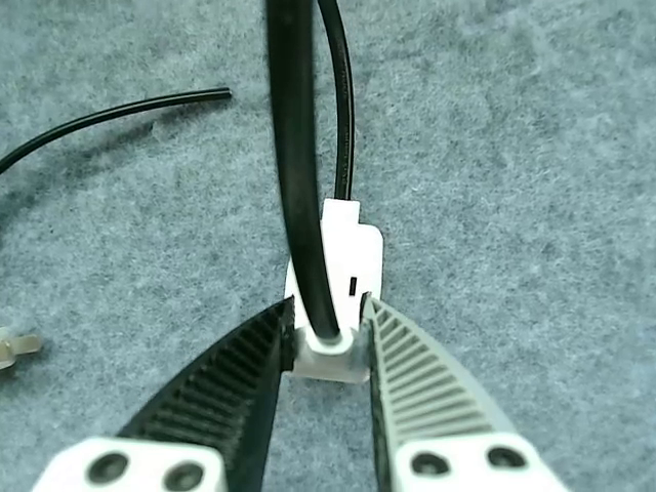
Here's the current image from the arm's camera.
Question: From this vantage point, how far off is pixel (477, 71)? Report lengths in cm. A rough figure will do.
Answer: ~15 centimetres.

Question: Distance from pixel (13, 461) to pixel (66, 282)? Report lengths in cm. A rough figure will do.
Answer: ~7 centimetres.

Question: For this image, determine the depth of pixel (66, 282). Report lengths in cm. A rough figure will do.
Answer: ~17 centimetres.

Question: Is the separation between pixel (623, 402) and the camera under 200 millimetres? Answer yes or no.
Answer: Yes.

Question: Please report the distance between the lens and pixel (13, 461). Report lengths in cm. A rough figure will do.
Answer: ~18 centimetres.

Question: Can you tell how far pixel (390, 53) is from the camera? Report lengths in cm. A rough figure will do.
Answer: ~15 centimetres.

